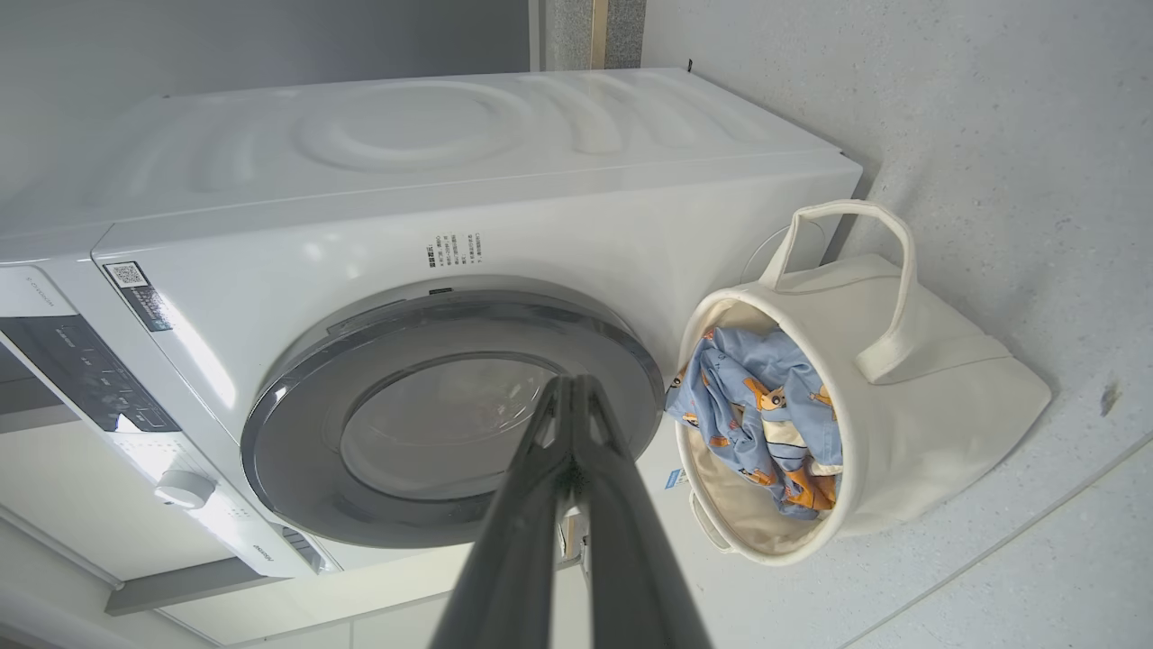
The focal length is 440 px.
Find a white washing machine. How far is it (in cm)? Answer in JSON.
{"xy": [313, 271], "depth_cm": 38.7}
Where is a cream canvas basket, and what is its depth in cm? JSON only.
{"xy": [939, 399], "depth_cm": 34.8}
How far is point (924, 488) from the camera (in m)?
0.357
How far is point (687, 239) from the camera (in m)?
0.451
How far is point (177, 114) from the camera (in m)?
0.520
